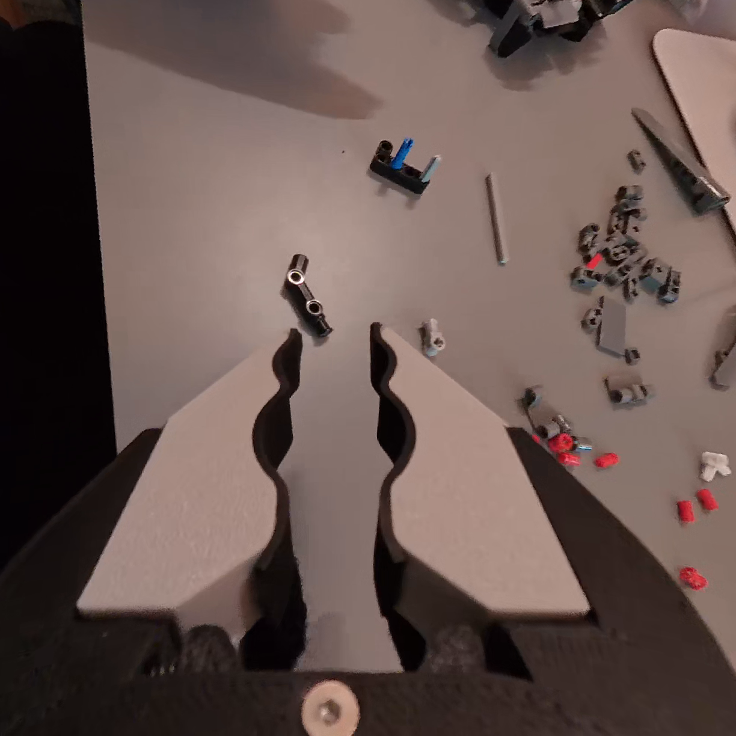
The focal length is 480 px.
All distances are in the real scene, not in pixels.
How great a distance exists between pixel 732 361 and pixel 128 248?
12.83 inches

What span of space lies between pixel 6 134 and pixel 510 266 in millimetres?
303

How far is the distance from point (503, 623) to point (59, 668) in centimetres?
5.4

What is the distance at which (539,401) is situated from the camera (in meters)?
0.235

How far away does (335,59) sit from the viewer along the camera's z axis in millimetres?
270

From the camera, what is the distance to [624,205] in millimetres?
305

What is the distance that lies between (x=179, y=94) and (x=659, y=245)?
289 millimetres

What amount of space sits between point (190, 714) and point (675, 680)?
0.178 ft

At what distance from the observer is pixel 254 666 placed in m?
0.164

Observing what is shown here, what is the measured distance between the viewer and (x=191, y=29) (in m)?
0.242

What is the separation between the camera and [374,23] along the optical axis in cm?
29.1

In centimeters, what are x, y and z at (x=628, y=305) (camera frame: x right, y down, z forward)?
(14.7, -3.5, 28.8)

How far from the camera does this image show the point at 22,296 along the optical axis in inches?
8.65

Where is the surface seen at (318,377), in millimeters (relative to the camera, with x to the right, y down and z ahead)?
(-22, 4, 207)

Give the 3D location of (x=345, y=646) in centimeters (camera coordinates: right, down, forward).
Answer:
(-0.9, 10.3, 17.6)

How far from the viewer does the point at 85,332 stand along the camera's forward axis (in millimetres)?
224

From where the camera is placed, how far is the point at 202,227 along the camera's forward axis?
210mm
